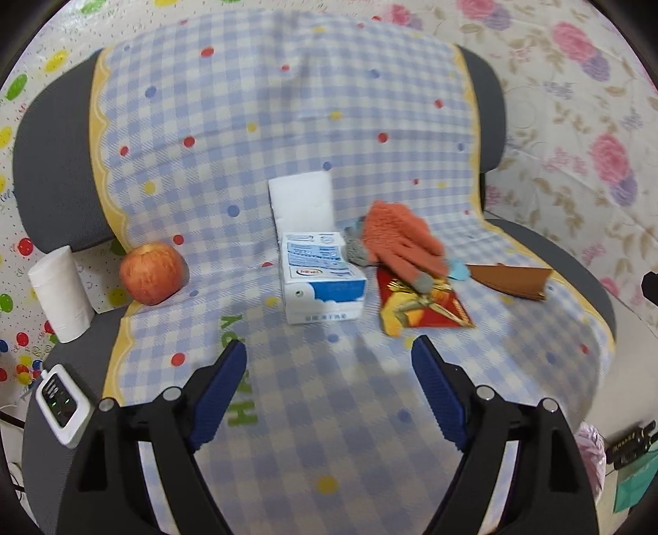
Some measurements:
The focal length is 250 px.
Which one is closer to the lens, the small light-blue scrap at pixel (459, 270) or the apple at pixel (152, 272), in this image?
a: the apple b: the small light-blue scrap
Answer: a: the apple
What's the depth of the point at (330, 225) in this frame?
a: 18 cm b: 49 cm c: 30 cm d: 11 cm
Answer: c: 30 cm
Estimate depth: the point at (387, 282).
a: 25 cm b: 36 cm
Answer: a: 25 cm
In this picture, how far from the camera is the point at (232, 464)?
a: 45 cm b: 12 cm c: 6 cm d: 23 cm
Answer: b: 12 cm
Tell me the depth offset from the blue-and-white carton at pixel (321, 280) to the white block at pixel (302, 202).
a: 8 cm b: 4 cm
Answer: a: 8 cm
